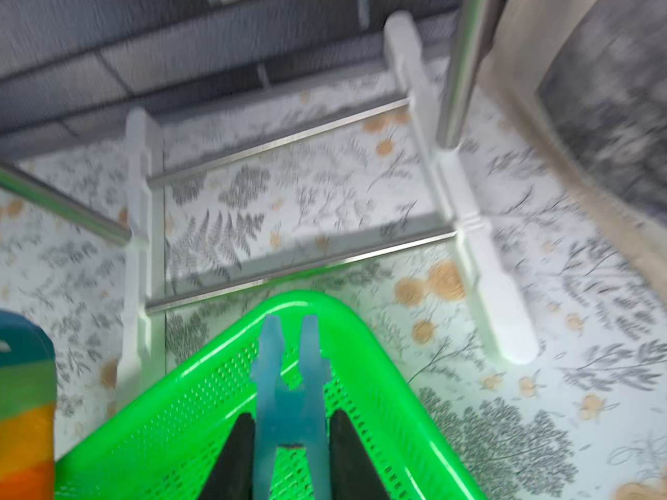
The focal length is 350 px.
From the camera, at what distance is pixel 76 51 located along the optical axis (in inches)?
16.34

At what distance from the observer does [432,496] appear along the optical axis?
0.278m

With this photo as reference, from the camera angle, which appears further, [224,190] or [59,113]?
[59,113]

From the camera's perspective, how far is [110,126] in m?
0.516

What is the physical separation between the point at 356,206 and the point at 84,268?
381 mm

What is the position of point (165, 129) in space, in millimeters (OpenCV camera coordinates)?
(-257, -172, 490)

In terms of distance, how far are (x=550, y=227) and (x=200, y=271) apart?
38.1 cm

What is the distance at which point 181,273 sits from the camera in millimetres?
416

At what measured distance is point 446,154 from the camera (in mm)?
361

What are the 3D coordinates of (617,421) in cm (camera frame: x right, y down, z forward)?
(22.6, 12.9, 32.0)

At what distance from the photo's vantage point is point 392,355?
0.357 metres

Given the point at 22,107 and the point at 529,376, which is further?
the point at 22,107

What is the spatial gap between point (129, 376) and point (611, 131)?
470 millimetres

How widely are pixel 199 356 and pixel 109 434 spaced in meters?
0.099

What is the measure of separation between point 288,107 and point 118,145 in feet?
0.916

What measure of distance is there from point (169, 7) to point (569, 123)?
17.16 inches

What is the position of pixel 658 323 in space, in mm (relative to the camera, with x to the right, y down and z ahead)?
(272, 57, 338)

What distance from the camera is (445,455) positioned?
0.793 ft

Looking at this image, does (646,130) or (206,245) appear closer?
(646,130)

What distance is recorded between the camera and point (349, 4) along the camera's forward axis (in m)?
0.421

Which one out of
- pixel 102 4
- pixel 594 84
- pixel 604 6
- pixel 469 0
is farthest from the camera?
pixel 102 4

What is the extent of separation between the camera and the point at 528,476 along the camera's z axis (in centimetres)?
31.6

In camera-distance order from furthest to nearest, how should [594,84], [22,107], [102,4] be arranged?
1. [22,107]
2. [102,4]
3. [594,84]
